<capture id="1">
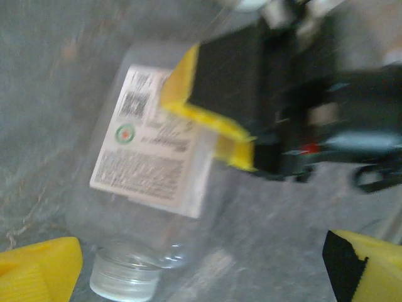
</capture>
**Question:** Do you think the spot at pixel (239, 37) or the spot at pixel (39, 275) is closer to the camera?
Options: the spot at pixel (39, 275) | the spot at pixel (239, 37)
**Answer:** the spot at pixel (39, 275)

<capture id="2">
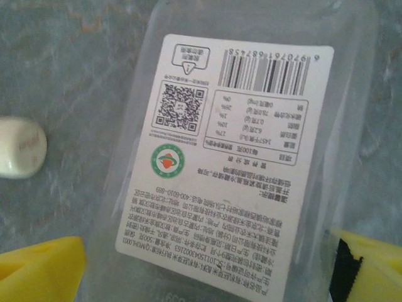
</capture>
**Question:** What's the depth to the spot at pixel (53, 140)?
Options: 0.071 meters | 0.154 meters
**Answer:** 0.154 meters

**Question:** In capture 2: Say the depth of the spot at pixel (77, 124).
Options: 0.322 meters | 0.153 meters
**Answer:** 0.153 meters

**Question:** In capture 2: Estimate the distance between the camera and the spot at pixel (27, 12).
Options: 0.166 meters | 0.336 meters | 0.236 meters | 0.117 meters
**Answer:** 0.166 meters

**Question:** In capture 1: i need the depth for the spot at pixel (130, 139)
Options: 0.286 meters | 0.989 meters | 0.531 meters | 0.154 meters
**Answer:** 0.154 meters

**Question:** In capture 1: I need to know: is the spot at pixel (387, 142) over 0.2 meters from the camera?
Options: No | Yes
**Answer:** No

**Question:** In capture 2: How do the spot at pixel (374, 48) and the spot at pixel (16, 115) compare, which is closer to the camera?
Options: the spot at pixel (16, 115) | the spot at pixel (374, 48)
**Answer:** the spot at pixel (374, 48)

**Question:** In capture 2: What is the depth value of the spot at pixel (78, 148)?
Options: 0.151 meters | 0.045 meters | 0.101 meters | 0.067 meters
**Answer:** 0.151 meters

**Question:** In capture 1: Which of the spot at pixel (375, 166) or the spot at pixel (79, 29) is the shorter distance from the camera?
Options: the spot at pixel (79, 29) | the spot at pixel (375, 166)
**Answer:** the spot at pixel (375, 166)

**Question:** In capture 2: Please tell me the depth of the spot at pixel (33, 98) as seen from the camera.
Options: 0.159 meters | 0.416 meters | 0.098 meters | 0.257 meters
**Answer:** 0.159 meters

